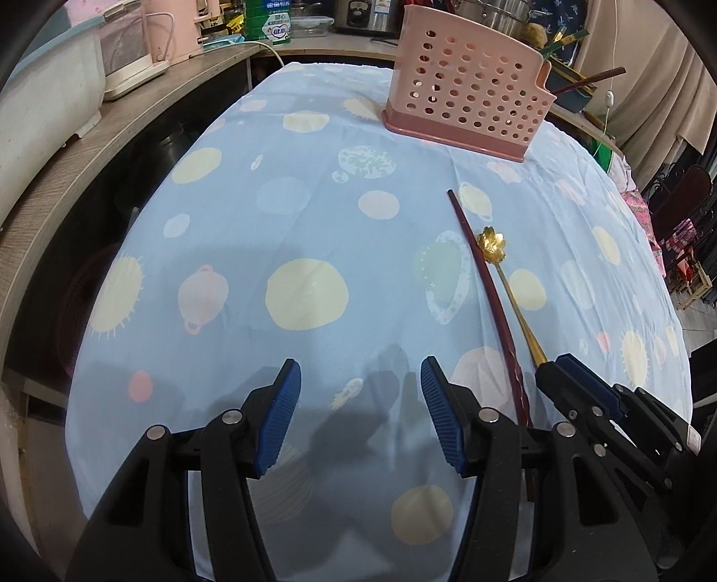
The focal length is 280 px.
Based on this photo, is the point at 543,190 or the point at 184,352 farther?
the point at 543,190

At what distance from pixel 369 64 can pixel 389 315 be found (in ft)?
2.073

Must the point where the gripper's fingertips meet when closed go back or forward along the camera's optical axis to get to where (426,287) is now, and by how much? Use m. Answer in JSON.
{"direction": "forward", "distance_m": 0.037}

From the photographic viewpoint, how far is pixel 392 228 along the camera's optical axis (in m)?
0.188

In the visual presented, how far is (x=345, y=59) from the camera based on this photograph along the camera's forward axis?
0.470 m

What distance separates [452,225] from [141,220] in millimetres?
254

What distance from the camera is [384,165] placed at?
0.223 meters

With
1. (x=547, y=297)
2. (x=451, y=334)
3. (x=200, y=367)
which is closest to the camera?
(x=200, y=367)

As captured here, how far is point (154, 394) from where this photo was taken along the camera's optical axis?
0.115 metres

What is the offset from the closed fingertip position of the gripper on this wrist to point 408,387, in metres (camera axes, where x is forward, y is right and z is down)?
(0.005, 0.026, 0.016)

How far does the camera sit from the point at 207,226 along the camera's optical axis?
172 mm

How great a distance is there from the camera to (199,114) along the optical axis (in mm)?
450

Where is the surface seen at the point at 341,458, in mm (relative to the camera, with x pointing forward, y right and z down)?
(115, -9, 81)

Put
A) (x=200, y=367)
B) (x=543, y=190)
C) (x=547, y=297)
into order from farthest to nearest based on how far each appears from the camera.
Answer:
(x=543, y=190) → (x=547, y=297) → (x=200, y=367)

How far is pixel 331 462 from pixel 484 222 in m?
0.201

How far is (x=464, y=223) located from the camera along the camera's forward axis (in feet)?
0.650

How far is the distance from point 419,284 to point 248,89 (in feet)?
2.251

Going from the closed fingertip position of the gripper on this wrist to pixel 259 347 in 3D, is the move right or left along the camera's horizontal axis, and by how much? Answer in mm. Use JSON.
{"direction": "left", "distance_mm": 52}

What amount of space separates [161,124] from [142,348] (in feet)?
1.599

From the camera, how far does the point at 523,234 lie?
8.06 inches

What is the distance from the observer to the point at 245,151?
21.7 centimetres

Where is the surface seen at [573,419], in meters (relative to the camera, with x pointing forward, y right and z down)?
(0.099, 0.111, 0.067)

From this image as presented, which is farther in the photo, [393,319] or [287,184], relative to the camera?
[287,184]

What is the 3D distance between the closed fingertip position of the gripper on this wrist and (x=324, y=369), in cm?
1.9

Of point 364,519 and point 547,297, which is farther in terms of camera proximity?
point 547,297

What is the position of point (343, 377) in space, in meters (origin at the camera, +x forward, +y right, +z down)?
(0.135, -0.008, 0.044)

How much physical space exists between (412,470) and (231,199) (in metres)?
0.214
